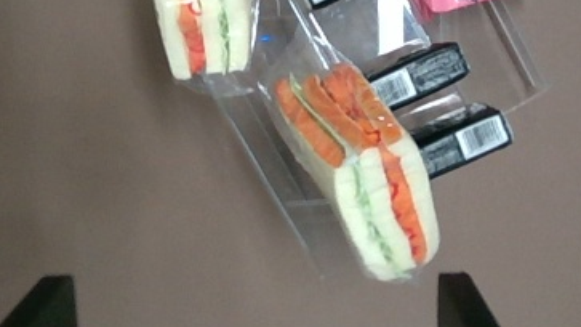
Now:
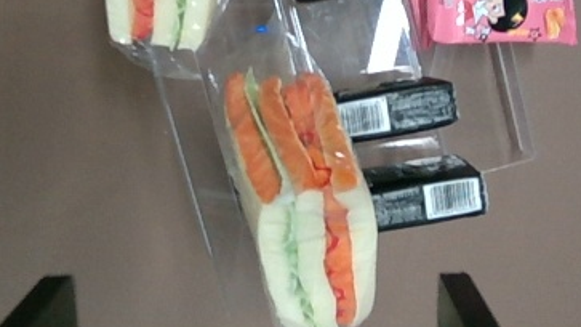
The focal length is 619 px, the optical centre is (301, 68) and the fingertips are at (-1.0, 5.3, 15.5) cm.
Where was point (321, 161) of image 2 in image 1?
[369, 127]
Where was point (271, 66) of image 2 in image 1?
[308, 66]
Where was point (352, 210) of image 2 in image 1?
[404, 157]
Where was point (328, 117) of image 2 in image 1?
[366, 93]
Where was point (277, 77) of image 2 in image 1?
[315, 74]
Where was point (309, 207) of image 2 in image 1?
[371, 162]
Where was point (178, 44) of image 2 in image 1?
[228, 68]
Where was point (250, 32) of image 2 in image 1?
[281, 44]
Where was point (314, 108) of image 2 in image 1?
[352, 89]
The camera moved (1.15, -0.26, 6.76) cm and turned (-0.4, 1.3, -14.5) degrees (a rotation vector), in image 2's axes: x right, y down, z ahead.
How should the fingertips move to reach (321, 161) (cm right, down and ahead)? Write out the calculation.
Match in image 1: (369, 127)
Lens distortion: small
With the camera's turn undone = (369, 127) rotated by (0.4, -1.3, 14.5) degrees = (339, 136)
Shift in y = 136 - 161 = -25 px
Pixels from centre = 136 - 68 = 68 px
Depth = (focal length * move down - pixels from centre * move ahead) / shift = (619 * (-0.26) - 68 * 6.76) / (-25) = (-160.94 - 459.68) / (-25) = -620.62 / (-25) = 24.8 cm
Right of the camera = (x - centre x) * depth / focal length = (321 - 301) * 24.8 / 619 = 0.8 cm
Down from the camera = (y - centre y) * depth / focal length = (161 - 68) * 24.8 / 619 = 3.7 cm
Offset = (right, down, depth) - fingertips = (0.8, 3.7, 24.8) - (-1.0, 5.3, 15.5) = (1.8, -1.6, 9.3) cm
Between the fingers? no
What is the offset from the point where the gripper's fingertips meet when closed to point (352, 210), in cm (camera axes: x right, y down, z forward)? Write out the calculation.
Match in image 1: (404, 157)
Lens distortion: small
With the camera's turn undone = (404, 157) rotated by (0.4, -1.3, 14.5) degrees = (365, 173)
Shift in y = 173 - 210 = -37 px
Pixels from centre = 173 - 68 = 105 px
Depth = (focal length * move down - pixels from centre * move ahead) / shift = (619 * (-0.26) - 105 * 6.76) / (-37) = (-160.94 - 709.8) / (-37) = -870.74 / (-37) = 23.5 cm
Right of the camera = (x - centre x) * depth / focal length = (352 - 301) * 23.5 / 619 = 1.9 cm
Down from the camera = (y - centre y) * depth / focal length = (210 - 68) * 23.5 / 619 = 5.4 cm
Offset = (right, down, depth) - fingertips = (1.9, 5.4, 23.5) - (-1.0, 5.3, 15.5) = (2.9, 0.1, 8.0) cm
Between the fingers? no
